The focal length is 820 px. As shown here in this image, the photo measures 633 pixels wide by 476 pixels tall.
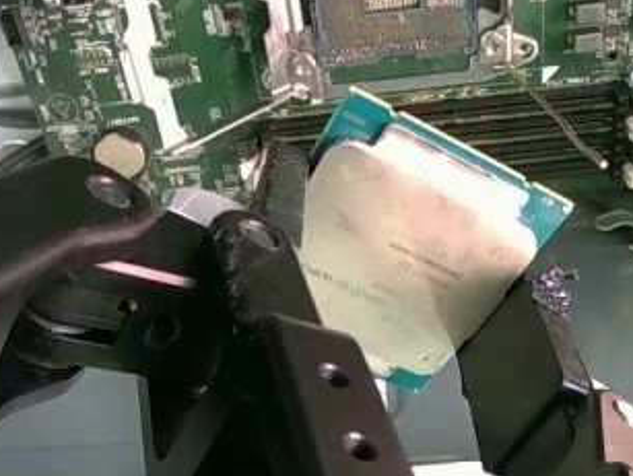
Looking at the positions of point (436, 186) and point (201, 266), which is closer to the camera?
point (201, 266)

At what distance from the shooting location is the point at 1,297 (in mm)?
85

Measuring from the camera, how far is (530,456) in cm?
11.8

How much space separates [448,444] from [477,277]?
4.03 inches

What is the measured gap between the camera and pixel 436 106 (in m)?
0.32

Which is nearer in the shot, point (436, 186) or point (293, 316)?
point (293, 316)

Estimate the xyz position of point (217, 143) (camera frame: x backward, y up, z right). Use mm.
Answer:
(-331, 37, -39)

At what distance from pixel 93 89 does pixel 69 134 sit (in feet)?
0.08

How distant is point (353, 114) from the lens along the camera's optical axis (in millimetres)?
139

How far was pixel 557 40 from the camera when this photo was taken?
30.0 cm

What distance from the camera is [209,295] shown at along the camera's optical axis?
110 millimetres

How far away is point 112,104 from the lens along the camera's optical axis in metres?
0.33

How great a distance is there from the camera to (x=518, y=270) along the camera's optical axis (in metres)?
0.14

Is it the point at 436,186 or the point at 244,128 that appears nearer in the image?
the point at 436,186

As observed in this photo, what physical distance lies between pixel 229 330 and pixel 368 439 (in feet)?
0.09

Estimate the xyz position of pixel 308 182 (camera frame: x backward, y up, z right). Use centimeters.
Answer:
(-13.9, 0.9, -0.1)

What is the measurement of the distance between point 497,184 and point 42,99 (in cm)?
23.8

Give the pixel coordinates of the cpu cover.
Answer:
(145,40)
